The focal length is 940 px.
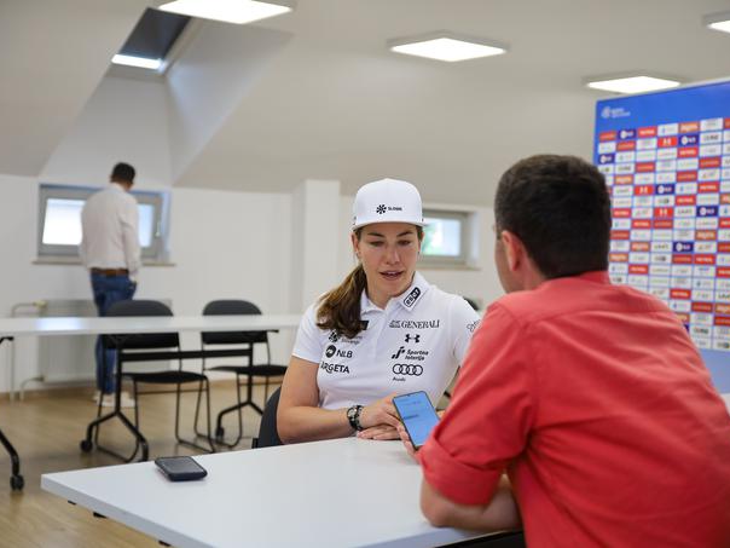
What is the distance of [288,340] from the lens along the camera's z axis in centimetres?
845

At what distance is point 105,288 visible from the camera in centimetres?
696

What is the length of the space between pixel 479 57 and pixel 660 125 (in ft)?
6.87

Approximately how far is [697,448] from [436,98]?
629 cm

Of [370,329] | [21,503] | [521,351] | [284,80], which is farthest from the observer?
[284,80]

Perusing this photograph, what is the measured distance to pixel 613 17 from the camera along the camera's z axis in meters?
5.98

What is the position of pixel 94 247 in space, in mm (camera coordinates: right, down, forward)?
(-2007, -198, 6952)

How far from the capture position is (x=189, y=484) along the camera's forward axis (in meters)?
1.87

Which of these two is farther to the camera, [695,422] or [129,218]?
[129,218]

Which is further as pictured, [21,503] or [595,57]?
[595,57]

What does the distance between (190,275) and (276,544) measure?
21.9ft

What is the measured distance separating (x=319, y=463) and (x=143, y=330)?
339 cm

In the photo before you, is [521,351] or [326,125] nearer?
[521,351]

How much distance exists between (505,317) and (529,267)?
14cm

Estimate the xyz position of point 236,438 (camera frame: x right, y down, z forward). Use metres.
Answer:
(-0.86, 1.09, 6.22)

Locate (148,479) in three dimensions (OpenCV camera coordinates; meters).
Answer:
(-0.44, 0.42, 1.90)

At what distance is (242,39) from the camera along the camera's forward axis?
6.96 meters

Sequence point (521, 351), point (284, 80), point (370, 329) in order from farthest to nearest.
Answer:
point (284, 80)
point (370, 329)
point (521, 351)

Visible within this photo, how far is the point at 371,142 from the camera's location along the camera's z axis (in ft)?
26.2

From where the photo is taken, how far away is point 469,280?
9.57 metres

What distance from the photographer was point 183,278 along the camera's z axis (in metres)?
8.00

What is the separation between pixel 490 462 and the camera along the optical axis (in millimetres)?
1529

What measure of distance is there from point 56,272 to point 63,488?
590 cm
